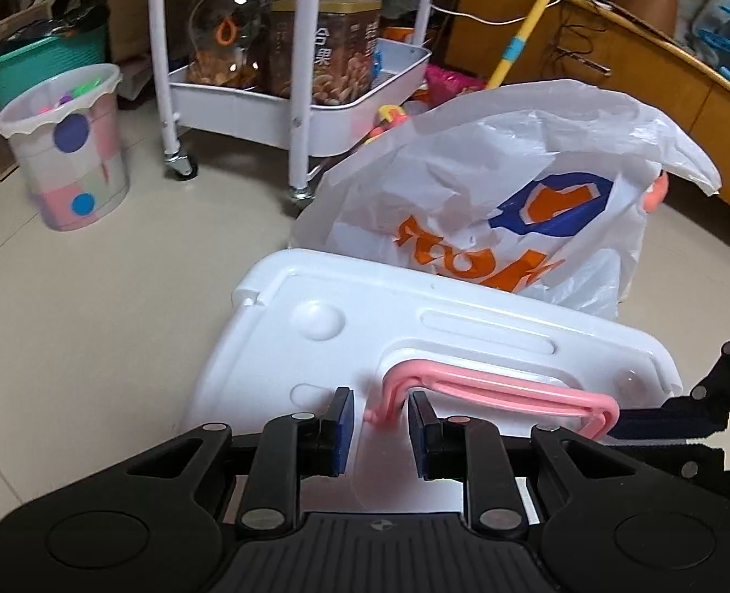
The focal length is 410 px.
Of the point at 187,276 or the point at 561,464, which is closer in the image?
the point at 561,464

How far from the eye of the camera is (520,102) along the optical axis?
0.241 meters

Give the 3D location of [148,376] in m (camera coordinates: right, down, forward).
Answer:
(-0.210, 0.076, 0.349)

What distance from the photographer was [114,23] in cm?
53.2

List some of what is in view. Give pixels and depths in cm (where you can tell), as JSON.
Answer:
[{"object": "dotted bin", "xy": [71, 151], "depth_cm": 38.4}, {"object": "white wheeled cart", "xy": [302, 86], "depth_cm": 37.1}, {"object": "teal basket", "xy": [35, 58]}, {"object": "white shopping bag", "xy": [500, 189], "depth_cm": 23.1}, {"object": "white plastic storage box", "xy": [445, 327], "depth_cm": 20.4}, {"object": "wooden counter", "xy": [718, 113]}]

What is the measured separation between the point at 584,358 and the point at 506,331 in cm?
4.9

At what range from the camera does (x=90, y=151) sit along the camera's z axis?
409 mm

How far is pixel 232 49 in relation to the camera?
41.8 centimetres

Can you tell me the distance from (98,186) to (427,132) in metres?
0.448

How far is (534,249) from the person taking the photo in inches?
10.27

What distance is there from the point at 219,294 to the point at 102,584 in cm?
40.7

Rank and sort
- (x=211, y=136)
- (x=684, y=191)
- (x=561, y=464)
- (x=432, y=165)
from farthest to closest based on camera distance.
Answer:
(x=684, y=191) → (x=211, y=136) → (x=432, y=165) → (x=561, y=464)

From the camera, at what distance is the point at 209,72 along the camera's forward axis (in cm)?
44.5

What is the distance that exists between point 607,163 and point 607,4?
24.23 inches

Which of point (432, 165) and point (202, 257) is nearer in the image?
point (432, 165)

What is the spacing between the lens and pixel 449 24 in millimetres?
692

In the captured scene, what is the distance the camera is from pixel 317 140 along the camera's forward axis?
43.9cm

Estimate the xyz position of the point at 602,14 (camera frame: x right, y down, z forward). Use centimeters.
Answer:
(42.2, -51.8, 50.7)
